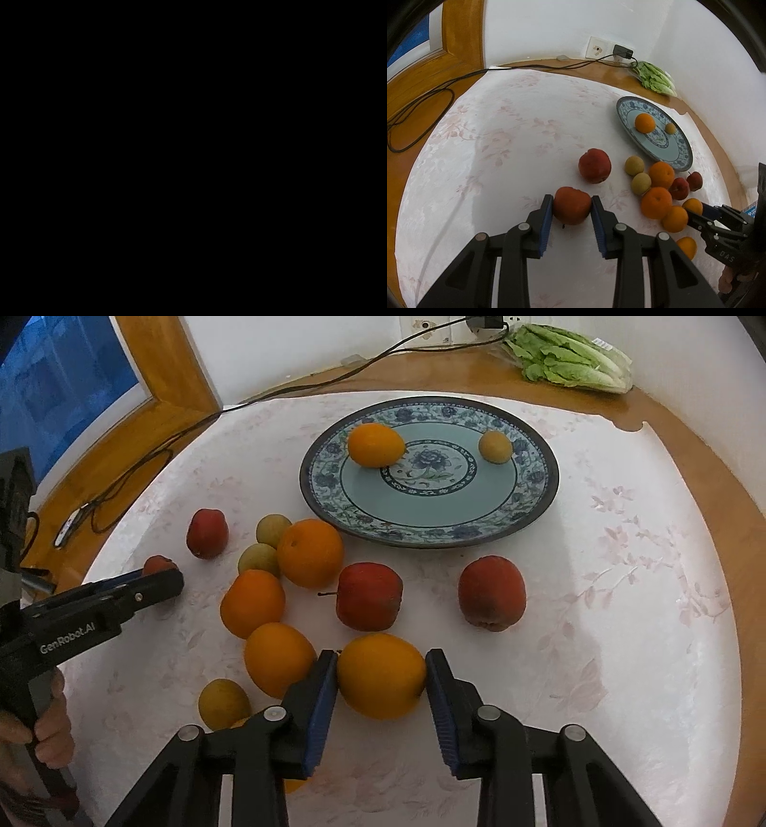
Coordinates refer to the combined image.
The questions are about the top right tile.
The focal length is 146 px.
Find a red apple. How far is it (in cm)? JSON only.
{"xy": [572, 210], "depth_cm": 10.2}
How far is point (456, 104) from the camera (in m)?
0.176
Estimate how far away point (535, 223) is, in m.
0.082
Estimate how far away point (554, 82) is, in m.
0.261
